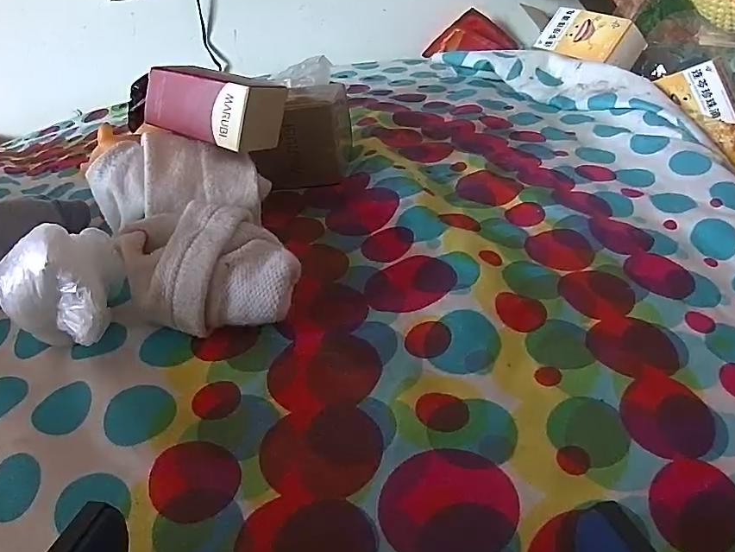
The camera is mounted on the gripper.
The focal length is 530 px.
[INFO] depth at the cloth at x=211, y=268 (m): 0.163
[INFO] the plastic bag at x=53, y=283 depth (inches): 5.9
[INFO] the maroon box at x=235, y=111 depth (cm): 19.4
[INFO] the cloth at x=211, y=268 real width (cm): 5.3
